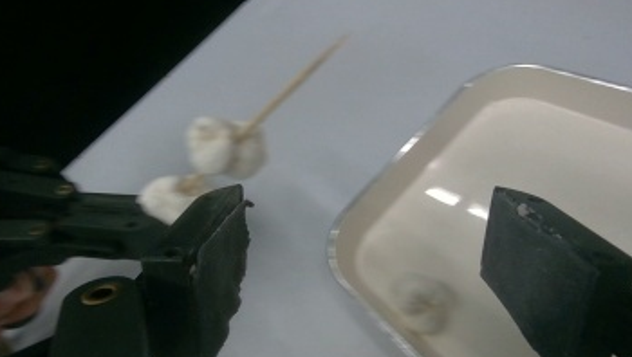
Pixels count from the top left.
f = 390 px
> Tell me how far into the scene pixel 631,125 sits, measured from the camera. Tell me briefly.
Depth: 176 millimetres.
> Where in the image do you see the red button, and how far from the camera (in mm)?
I don't see a red button.
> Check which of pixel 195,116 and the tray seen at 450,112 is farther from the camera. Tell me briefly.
Pixel 195,116, I'd say.
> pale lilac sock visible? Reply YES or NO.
NO
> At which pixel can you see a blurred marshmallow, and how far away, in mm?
425,303, 171 millimetres
